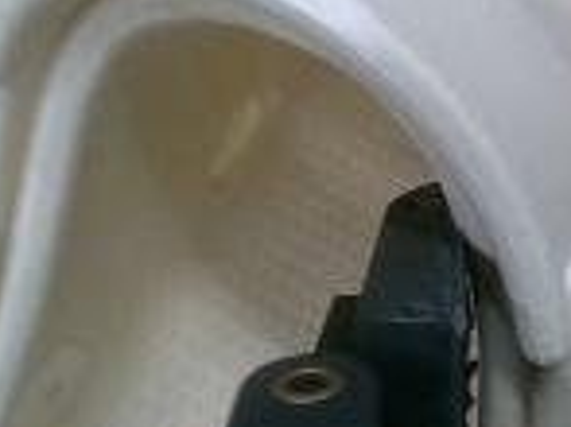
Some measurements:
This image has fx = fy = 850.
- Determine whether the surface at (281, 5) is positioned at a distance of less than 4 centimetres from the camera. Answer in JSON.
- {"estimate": false}
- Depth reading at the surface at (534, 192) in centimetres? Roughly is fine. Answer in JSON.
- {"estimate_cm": 8}
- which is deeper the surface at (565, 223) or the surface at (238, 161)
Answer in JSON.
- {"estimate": "surface at (238, 161)"}
